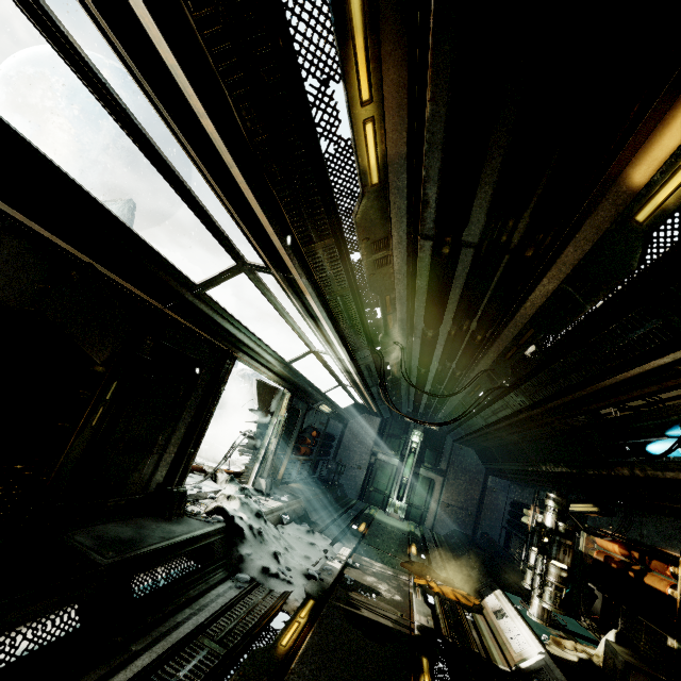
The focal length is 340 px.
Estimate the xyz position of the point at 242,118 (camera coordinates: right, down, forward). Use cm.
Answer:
(-65, -147, 226)

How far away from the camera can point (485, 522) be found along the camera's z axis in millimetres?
15141

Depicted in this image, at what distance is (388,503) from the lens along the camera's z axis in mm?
15445

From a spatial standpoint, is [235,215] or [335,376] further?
[335,376]

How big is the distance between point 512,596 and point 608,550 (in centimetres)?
244

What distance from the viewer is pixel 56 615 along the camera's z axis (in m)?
2.91

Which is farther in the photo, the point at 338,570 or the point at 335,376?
the point at 335,376

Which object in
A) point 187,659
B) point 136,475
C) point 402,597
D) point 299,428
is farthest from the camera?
point 299,428

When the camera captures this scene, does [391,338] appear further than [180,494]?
Yes

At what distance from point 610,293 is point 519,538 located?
12.8m

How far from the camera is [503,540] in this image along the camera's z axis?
14.6m

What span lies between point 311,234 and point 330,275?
0.82 metres

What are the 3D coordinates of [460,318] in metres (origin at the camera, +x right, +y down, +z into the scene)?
(1.86, -0.34, 5.28)

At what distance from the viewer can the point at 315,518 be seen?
1021 cm

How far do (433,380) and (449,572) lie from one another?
18.0 feet

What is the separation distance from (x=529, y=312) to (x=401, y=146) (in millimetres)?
2828

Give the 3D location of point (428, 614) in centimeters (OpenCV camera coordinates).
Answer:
(160, 499, 620)

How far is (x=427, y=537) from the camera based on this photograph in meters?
13.3

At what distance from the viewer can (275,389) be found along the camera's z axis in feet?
32.1

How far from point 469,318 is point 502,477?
1079 centimetres

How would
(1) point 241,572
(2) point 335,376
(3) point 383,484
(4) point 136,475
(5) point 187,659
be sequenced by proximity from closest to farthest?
(5) point 187,659 < (4) point 136,475 < (1) point 241,572 < (2) point 335,376 < (3) point 383,484

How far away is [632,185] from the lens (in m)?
2.39

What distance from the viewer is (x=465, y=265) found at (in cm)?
435
